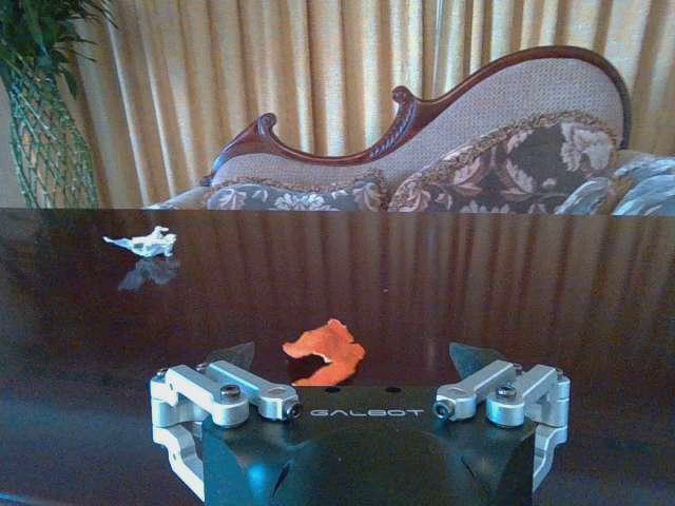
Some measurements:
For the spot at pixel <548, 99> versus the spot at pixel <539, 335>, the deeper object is the spot at pixel <548, 99>.
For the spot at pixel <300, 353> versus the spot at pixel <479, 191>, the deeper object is the spot at pixel <479, 191>.
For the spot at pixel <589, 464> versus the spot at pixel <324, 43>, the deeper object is the spot at pixel <324, 43>.
